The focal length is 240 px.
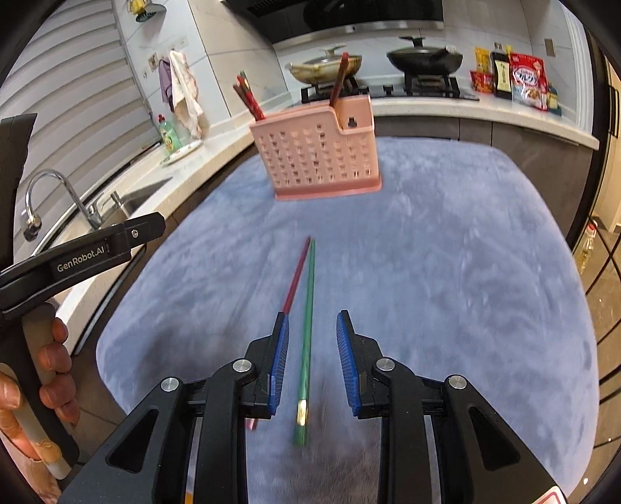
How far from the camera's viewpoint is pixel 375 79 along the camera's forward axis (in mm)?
952

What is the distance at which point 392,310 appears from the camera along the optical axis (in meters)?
0.22

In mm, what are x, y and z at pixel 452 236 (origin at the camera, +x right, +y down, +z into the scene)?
(174, -30, 261)

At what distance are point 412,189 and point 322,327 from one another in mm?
261

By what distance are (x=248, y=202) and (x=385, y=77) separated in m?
1.09

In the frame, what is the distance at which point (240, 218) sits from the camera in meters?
0.40

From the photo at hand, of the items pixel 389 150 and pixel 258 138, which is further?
pixel 389 150

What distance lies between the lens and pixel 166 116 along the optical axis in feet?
2.69

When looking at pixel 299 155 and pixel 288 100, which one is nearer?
pixel 299 155

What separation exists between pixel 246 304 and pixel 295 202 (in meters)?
0.20

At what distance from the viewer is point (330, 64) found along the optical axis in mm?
695

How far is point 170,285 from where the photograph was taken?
325 mm

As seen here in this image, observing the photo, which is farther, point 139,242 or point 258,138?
point 258,138

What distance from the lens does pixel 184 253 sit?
0.37 meters

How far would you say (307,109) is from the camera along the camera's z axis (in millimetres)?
330

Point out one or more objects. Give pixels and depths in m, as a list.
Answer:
- red chopstick (297, 277): 0.276 m
- green chopstick (307, 333): 0.221 m

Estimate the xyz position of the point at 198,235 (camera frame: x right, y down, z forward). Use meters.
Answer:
(-0.207, -0.045, 0.402)

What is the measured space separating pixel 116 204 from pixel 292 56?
45.74 inches
